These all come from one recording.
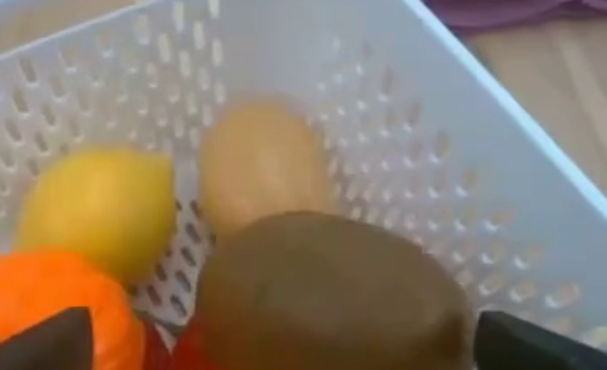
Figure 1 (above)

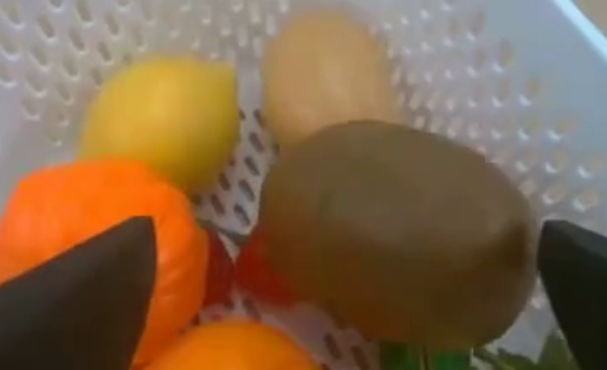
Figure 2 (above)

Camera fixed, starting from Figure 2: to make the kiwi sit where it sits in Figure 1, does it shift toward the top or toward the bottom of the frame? toward the bottom
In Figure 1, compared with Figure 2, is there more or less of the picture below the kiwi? less
